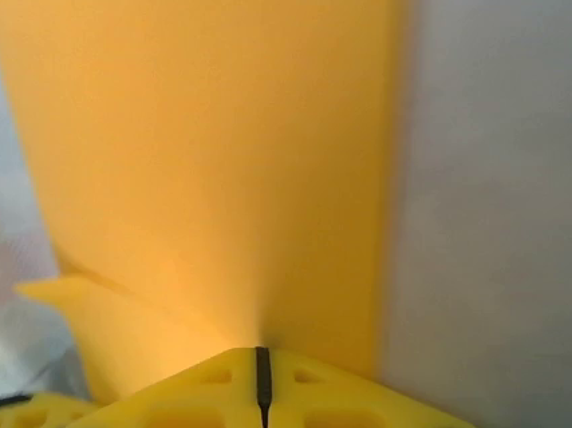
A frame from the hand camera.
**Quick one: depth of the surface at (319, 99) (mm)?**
64 millimeters.

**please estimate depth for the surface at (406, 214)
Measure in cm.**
The camera is 6.4 centimeters from the surface at (406, 214).

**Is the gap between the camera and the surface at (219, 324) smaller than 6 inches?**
yes

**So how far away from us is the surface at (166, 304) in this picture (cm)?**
I'd say 11.2 centimeters.

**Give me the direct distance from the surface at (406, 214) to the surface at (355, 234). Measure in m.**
Close to 0.008 meters.

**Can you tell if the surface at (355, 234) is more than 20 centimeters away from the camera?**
no

